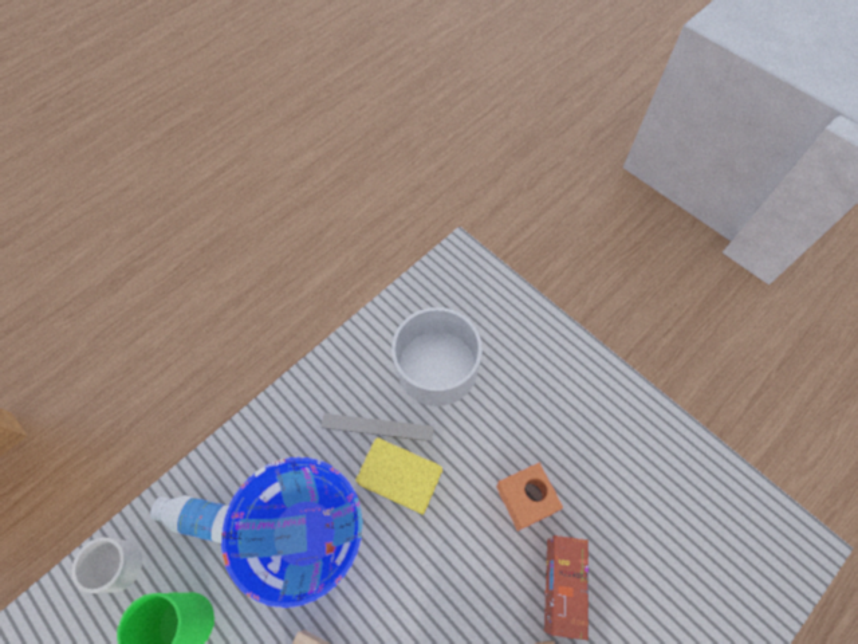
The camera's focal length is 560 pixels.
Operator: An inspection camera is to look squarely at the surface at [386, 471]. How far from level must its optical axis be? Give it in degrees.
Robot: roughly 90°
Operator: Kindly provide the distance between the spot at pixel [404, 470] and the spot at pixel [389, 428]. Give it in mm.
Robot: roughly 75 millimetres
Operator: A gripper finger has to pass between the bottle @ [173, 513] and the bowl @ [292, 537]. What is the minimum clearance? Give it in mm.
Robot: roughly 18 millimetres
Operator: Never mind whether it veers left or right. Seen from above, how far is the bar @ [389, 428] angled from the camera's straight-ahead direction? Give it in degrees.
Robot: roughly 80°
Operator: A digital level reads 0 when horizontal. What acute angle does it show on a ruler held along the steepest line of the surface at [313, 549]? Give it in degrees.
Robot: roughly 0°
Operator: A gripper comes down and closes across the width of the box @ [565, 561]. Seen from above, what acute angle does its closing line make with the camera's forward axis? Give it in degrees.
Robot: roughly 83°
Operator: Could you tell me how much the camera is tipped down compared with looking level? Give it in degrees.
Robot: roughly 65°
